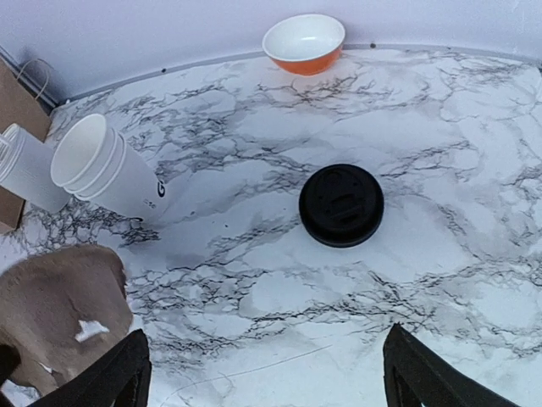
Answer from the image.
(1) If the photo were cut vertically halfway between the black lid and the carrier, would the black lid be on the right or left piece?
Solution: right
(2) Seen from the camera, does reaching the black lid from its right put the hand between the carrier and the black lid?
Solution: no
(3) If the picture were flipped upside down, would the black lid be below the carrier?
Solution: yes
